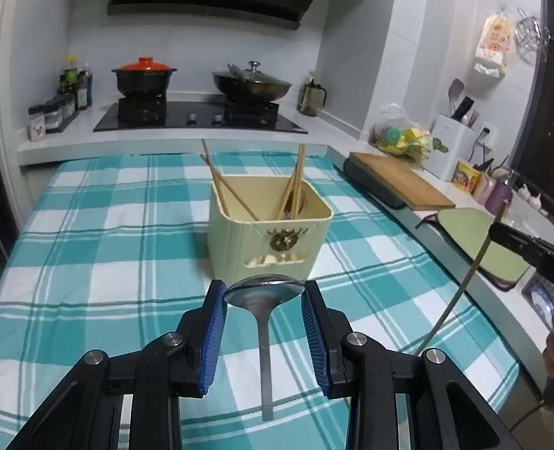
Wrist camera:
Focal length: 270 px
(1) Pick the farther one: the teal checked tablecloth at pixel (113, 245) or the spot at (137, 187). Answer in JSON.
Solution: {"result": "spot at (137, 187)"}
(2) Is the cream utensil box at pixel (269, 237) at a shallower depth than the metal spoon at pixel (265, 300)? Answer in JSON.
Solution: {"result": false}
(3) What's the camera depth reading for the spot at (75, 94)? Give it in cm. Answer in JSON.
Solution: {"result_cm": 78}
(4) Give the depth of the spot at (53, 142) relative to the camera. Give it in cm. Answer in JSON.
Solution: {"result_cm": 55}
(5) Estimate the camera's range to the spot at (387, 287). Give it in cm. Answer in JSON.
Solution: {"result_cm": 45}
